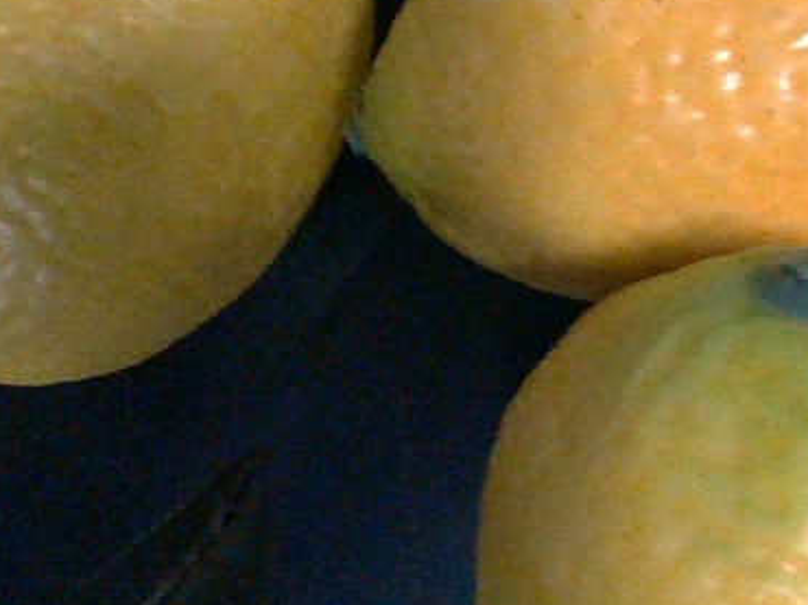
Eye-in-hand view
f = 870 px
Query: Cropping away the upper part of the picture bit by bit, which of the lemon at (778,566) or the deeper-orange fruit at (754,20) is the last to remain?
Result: the lemon
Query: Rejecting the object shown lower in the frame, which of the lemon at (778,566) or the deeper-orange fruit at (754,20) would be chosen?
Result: the deeper-orange fruit
